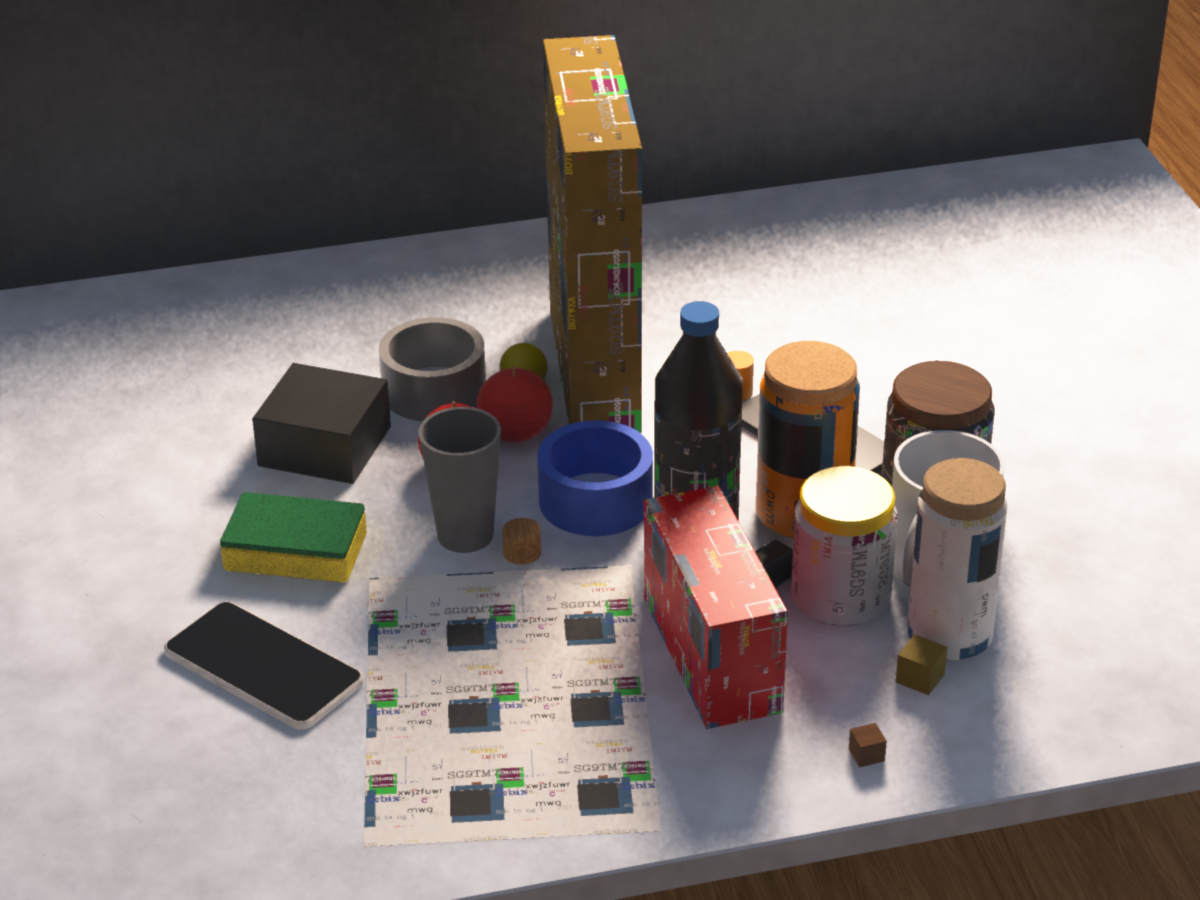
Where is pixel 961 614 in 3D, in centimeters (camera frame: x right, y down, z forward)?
(27.2, 12.4, 182.5)

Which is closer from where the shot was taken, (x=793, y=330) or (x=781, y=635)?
(x=781, y=635)

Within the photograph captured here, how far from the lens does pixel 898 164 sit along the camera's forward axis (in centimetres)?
245.4

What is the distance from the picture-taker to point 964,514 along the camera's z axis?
69.74 inches

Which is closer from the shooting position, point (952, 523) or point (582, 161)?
point (952, 523)

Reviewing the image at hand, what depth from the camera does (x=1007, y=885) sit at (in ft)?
8.327

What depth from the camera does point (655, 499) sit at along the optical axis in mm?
1861

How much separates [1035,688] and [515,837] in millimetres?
417

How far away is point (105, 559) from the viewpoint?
1.969 m

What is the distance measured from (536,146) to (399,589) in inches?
22.93

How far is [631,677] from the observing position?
1848 millimetres

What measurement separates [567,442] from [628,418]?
8.4 cm

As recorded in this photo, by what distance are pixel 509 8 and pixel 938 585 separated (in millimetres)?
751

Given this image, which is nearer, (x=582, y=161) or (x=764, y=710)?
(x=764, y=710)

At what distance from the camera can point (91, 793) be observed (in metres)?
1.754

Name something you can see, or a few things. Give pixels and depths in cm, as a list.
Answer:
- bottle [698,411]: 187.3 cm

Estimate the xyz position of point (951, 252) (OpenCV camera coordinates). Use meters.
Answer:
(0.338, -0.190, 2.332)

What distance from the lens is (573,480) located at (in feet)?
6.458
